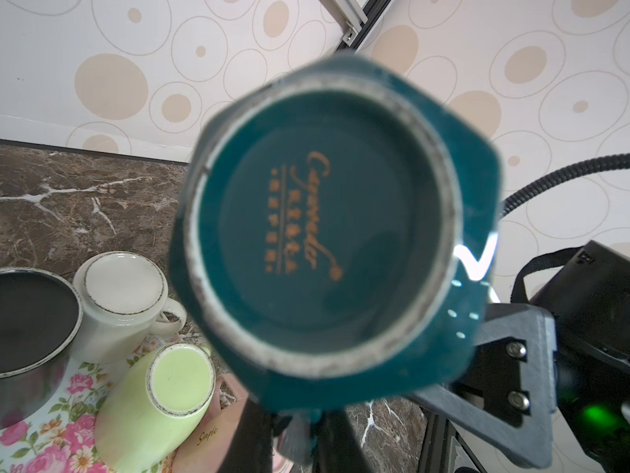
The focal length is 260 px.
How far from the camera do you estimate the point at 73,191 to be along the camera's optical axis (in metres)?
0.354

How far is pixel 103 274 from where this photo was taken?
0.236 m

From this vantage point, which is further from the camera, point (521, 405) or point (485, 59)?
point (485, 59)

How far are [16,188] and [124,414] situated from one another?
318mm

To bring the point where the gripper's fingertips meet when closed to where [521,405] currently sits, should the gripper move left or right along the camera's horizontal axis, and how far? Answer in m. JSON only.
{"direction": "right", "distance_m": 0.104}

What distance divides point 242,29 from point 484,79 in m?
0.472

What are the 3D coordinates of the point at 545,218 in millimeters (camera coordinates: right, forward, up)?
(420, 526, 30)

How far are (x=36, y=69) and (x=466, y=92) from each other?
0.723 m

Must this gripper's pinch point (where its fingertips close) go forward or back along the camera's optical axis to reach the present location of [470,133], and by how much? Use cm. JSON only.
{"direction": "back", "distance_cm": 3.6}

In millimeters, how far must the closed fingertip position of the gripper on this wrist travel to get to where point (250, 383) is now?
45

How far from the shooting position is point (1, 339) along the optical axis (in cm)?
15.6

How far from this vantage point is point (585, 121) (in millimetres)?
486

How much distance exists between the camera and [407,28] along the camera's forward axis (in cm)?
60.0

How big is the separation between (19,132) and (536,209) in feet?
2.864

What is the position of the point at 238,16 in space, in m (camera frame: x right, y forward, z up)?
(-0.136, 0.451, 0.360)

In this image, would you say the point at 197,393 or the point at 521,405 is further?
the point at 197,393

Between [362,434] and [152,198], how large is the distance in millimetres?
518

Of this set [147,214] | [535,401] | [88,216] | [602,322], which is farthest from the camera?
[147,214]

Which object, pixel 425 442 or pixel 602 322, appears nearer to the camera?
pixel 602 322

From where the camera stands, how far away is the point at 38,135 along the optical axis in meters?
0.374

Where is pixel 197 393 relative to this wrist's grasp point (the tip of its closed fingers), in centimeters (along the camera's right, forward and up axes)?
(-8.9, 11.7, -7.2)

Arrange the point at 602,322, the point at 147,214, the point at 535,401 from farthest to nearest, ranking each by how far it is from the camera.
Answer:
the point at 147,214
the point at 602,322
the point at 535,401

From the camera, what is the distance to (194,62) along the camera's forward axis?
1.505 feet

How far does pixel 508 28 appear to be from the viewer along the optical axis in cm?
51.9

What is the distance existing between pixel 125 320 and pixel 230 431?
0.431 feet

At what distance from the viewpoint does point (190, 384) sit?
0.213 metres

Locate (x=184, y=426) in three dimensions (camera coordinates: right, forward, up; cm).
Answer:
(-10.3, 20.0, -14.0)
